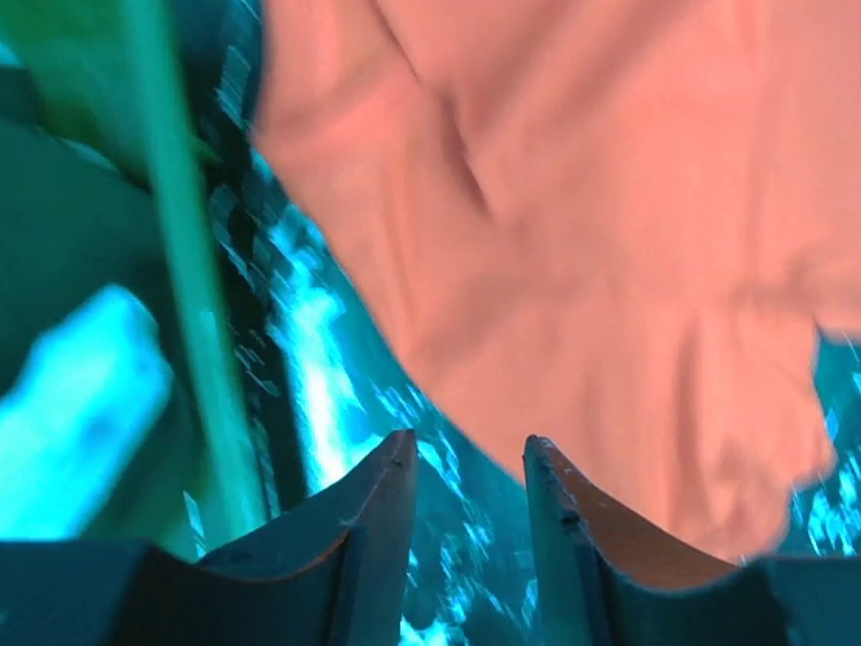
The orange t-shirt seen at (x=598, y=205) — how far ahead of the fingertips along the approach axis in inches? 6.4 inches
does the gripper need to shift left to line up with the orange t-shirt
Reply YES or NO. NO
